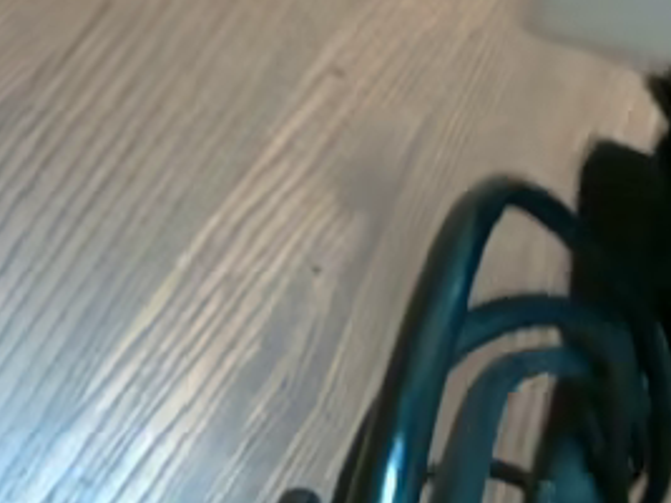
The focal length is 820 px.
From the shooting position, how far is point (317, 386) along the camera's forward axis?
0.39 meters

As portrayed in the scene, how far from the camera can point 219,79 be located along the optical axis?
0.46m

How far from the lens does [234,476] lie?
362mm

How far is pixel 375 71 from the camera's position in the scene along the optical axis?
19.66 inches

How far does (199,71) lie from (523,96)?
8.21 inches

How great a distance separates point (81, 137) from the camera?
421 mm

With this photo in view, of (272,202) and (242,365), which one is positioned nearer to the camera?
(242,365)

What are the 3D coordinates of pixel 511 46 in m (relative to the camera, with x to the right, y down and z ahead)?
(0.118, -0.138, 0.546)

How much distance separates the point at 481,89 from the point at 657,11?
434 mm

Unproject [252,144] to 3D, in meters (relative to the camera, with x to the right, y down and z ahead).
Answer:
(-0.045, -0.058, 0.448)

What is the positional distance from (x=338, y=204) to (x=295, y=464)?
0.14m

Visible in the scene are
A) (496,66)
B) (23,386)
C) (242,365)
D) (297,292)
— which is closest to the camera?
(23,386)

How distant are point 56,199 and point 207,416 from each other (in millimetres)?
130

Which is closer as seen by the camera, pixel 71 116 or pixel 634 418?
pixel 634 418

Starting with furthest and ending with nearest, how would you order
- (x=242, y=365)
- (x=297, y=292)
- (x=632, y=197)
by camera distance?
(x=297, y=292) → (x=242, y=365) → (x=632, y=197)

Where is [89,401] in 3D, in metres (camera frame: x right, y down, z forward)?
(-0.108, 0.065, 0.359)

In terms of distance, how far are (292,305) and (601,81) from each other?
289 millimetres

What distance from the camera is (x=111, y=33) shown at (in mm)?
456

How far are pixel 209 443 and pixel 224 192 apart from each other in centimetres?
13.3

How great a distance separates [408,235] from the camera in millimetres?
450

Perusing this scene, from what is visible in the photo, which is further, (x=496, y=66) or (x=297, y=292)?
(x=496, y=66)

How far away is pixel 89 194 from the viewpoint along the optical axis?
0.41 m

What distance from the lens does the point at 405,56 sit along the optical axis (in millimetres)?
513
